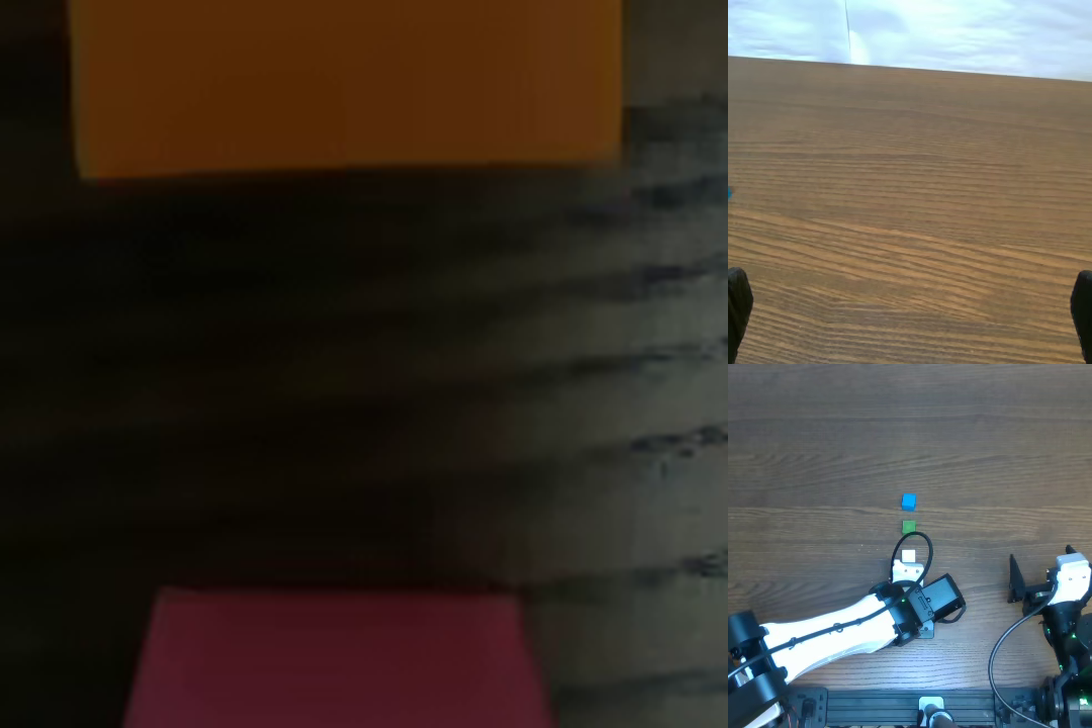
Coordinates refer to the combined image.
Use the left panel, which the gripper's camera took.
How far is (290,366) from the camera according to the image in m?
0.097

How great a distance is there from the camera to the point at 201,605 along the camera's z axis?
0.100 m

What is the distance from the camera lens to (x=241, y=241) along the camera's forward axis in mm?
94

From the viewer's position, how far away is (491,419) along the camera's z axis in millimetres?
99

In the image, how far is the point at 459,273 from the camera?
96 millimetres

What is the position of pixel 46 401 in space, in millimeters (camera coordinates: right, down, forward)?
(-21, 3, 97)

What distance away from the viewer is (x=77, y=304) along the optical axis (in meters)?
0.095

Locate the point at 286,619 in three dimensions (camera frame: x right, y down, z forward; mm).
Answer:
(-5, 17, 99)

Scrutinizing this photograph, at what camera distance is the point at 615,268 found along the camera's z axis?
96 millimetres

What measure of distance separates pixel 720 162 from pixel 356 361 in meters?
0.027

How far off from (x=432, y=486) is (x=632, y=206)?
23mm

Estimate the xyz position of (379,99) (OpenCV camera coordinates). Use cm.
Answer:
(0.1, -1.2, 6.5)

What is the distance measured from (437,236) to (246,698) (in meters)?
0.032

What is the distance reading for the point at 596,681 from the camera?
0.105 meters

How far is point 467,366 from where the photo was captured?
0.321 ft

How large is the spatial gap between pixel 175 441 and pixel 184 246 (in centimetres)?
1.4
